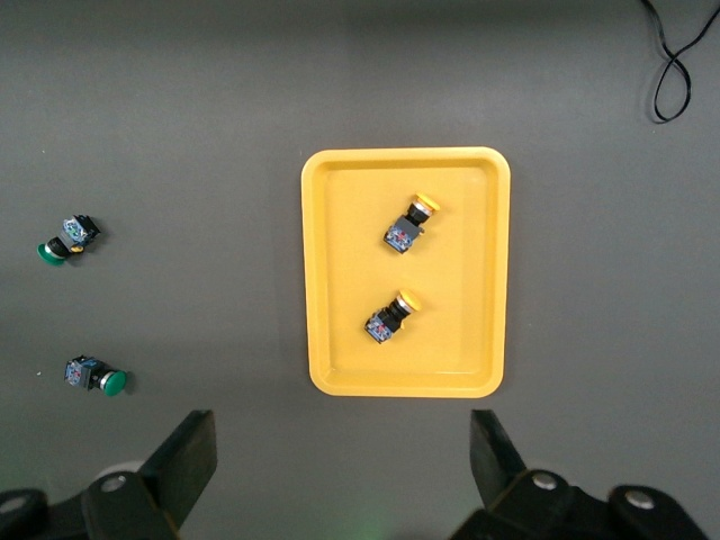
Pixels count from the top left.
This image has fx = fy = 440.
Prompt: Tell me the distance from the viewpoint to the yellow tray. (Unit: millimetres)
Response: 610 millimeters

